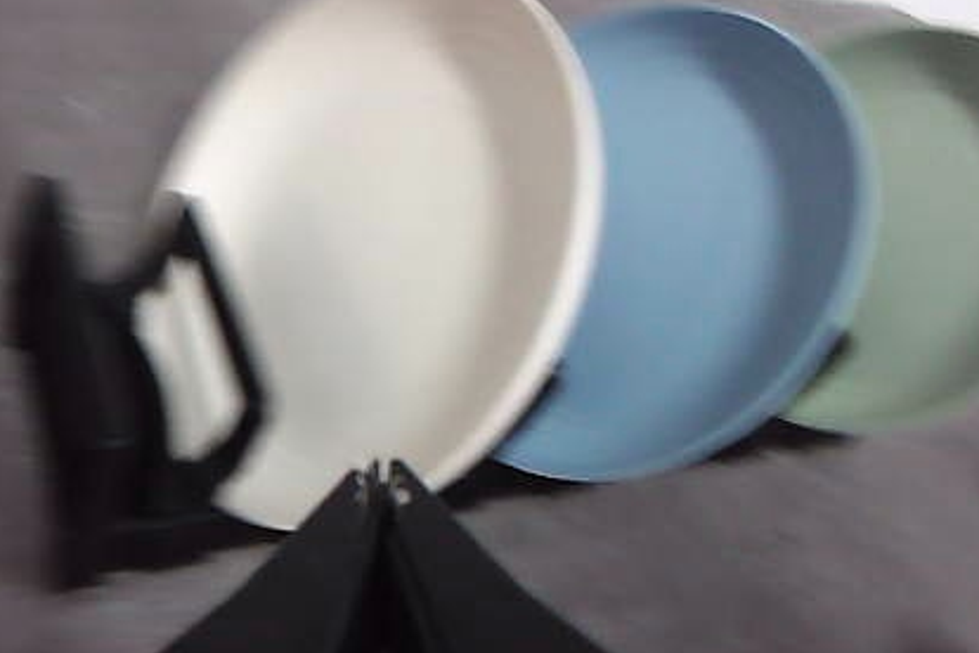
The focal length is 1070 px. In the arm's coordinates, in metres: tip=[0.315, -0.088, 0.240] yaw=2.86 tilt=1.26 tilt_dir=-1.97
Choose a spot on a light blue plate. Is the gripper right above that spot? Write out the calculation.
Light blue plate: pixel (743, 190)
Going straight down, the gripper lands: below the image
Error right in the image ~ 0.178 m
Error up in the image ~ 0.260 m
Image right, in the arm's axes = (cos(yaw), sin(yaw)) = (cos(2.86), sin(2.86)) = (-0.961, 0.278)
Image up, in the arm's axes = (-sin(yaw), cos(yaw)) = (-0.278, -0.961)
Move = error right * image right + error up * image up = 0.178 * (-0.961, 0.278) + 0.260 * (-0.278, -0.961) = (-0.243, -0.200) m
Target = tip + move = (0.315, -0.088) + (-0.243, -0.200) = (0.072, -0.288) m
Length of the move = sqrt((-0.243)**2 + (-0.200)**2) = 0.315 m
Lined up (within 0.02 m)? 0.315 >= 0.02, so no
